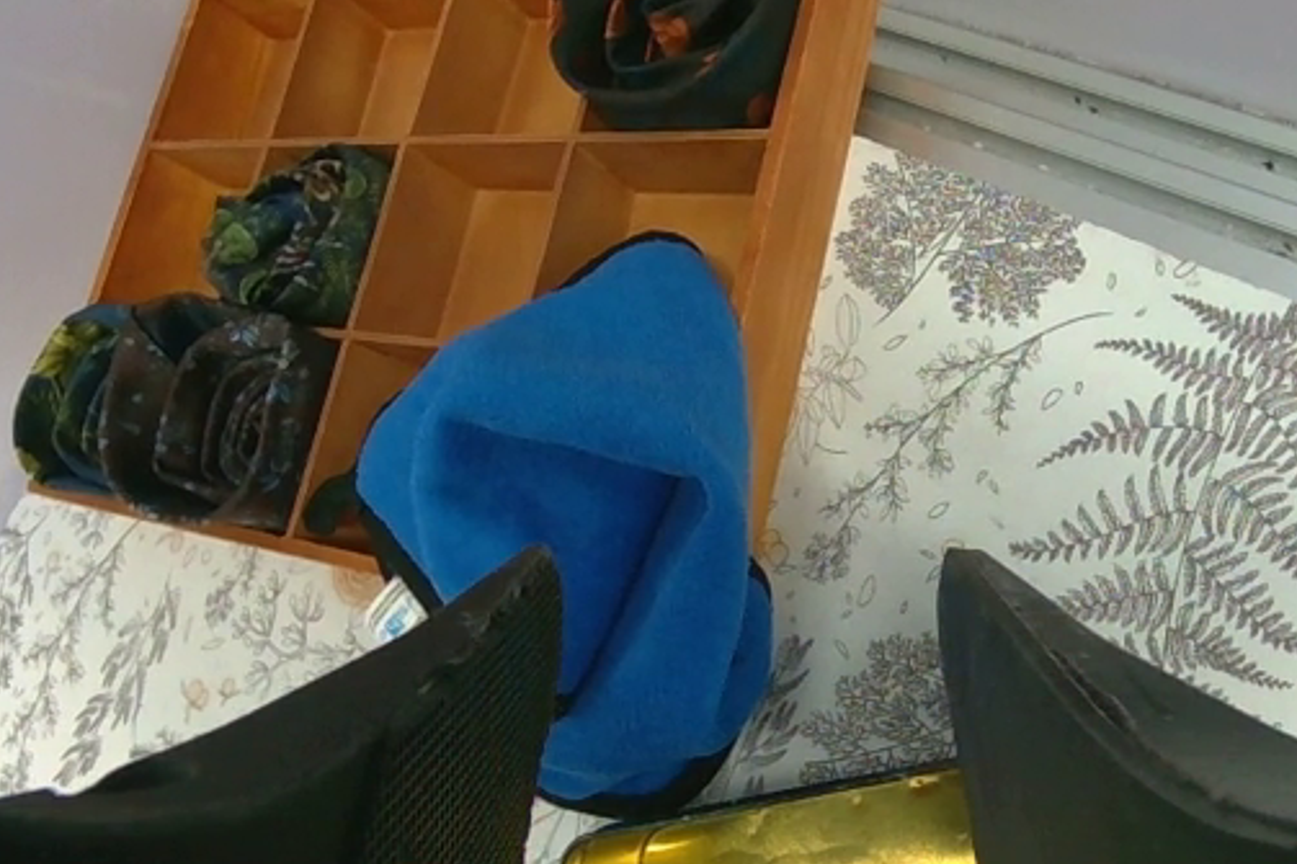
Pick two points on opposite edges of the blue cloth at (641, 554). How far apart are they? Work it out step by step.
Physical size ≈ 13.7 cm
Edge pixels: (496, 321), (744, 719)
Size in pixels = √((744 − 496)² + (719 − 321)²) = 469 px
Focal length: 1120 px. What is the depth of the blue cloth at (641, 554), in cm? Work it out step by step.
Distance from the camera = focal length × physical size ÷ size in pixels = 1120 × 13.7 ÷ 469 = 32.7 cm
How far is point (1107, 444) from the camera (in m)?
0.35
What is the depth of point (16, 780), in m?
0.53
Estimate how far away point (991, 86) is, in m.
0.43
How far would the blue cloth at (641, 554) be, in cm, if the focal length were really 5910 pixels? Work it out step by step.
Distance from the camera = focal length × physical size ÷ size in pixels = 5910 × 13.7 ÷ 469 = 172.6 cm
